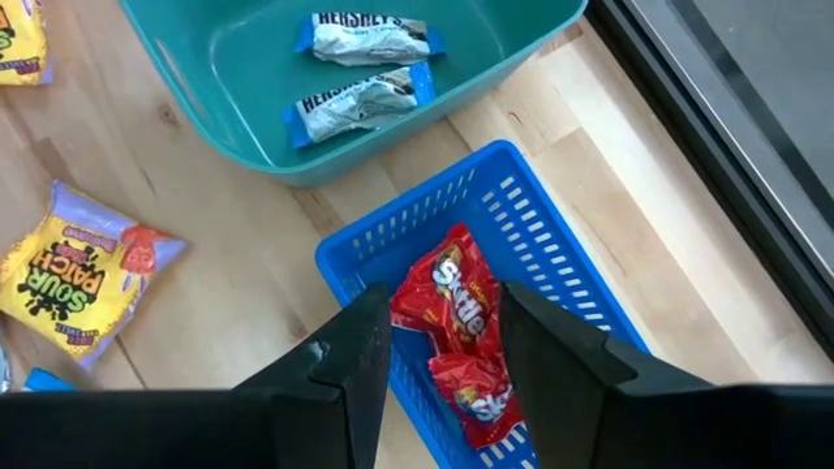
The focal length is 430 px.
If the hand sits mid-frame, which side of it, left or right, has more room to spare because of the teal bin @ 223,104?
right
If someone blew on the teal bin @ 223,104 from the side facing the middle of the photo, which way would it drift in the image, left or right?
left
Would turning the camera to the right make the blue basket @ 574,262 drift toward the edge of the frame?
no
